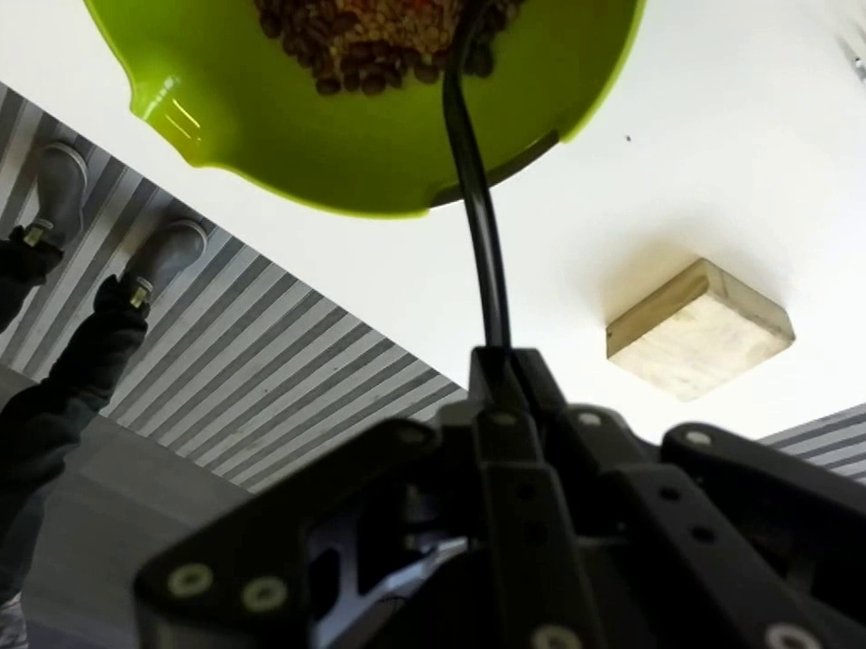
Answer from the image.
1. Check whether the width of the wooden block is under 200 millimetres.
Yes
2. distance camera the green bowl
299 millimetres
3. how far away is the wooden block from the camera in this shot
369 millimetres
